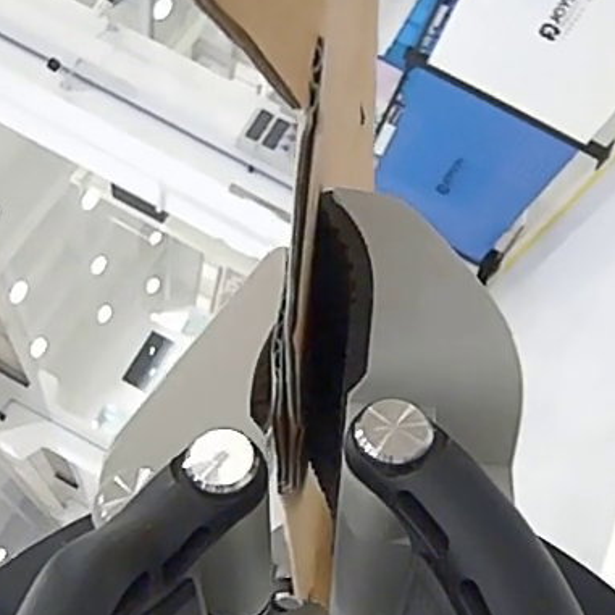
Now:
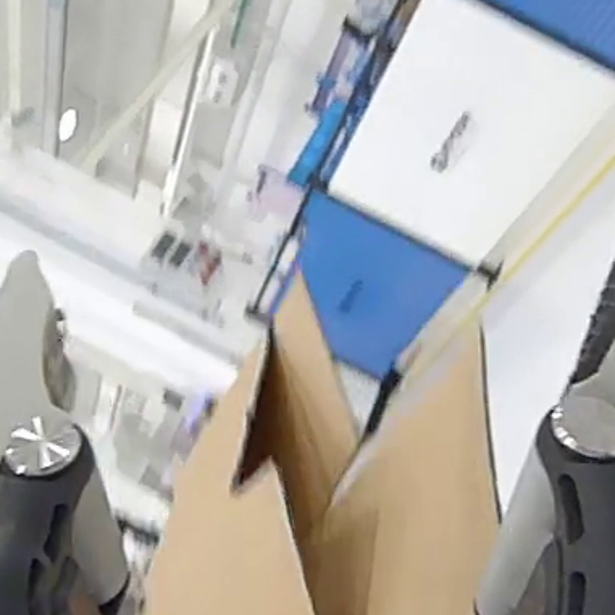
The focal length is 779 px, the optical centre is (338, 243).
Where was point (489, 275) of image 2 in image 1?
[599, 153]
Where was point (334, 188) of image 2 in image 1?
[435, 62]
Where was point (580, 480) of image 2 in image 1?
on the gripper
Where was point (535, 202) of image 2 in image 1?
out of view
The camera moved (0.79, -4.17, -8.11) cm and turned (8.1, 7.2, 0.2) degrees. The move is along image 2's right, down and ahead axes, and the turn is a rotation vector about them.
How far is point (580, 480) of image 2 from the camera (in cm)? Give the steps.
Match in image 1: it moves with the camera, so can't triangulate
Depth by eye ≈ 8.3 cm
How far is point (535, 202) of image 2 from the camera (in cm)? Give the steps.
Match in image 1: out of view, so can't triangulate
Depth by eye ≈ 381.1 cm
